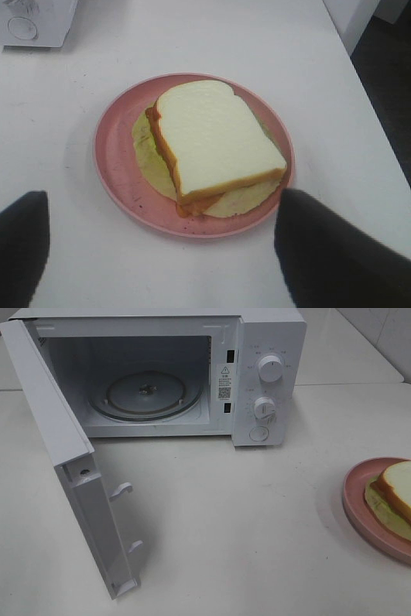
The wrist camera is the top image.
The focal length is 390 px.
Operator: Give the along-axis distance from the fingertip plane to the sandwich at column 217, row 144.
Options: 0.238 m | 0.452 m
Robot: 0.238 m
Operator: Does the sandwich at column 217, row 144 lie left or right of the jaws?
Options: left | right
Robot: right
